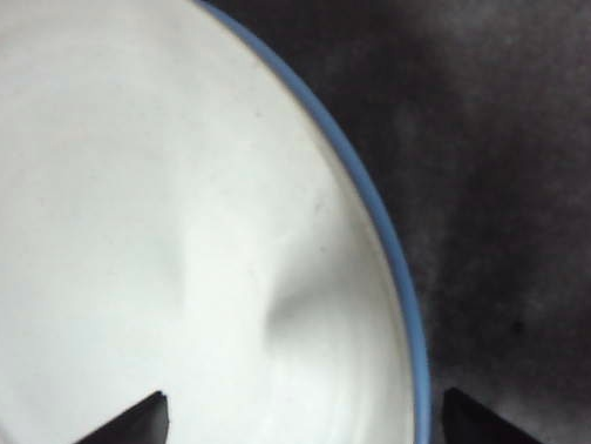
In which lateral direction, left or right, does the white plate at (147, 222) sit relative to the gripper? left
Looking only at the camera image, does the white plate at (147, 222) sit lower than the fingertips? no
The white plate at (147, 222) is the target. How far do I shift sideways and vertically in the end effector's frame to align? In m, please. left by 0.047 meters; up by 0.032 meters
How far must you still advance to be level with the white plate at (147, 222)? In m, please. 0.047 meters
